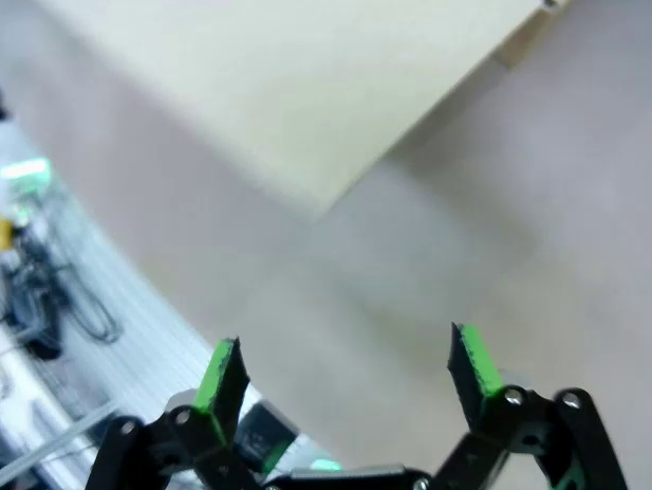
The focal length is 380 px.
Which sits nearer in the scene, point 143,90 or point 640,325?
point 640,325

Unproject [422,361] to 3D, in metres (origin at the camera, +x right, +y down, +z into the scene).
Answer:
(0.067, 0.081, 0.255)

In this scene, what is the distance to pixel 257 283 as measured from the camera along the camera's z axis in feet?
0.951

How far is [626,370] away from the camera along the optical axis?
0.201 metres

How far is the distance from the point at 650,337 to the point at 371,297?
0.206 metres

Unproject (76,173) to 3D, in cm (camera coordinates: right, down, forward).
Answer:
(-26.2, -7.6, 34.1)

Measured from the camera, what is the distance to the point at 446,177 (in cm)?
22.9

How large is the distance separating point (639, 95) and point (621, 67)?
2.2 cm

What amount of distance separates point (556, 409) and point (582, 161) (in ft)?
0.587

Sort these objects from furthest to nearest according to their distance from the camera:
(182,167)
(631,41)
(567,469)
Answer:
(182,167) > (631,41) > (567,469)

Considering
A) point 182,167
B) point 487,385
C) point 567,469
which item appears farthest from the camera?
point 182,167

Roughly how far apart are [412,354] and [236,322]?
0.468 ft

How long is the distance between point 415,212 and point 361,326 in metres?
0.089

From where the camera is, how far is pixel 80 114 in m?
0.327

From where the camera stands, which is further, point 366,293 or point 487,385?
point 366,293

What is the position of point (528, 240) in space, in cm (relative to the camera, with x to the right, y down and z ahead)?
(12.7, -0.3, 21.8)

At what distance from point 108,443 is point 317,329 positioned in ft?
0.674

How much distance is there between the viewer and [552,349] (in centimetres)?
22.1

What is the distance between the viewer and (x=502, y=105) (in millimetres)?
208

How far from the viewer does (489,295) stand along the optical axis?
233 mm

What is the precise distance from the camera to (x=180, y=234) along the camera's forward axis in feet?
1.007

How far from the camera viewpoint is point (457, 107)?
0.218 metres

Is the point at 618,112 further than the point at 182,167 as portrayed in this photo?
No
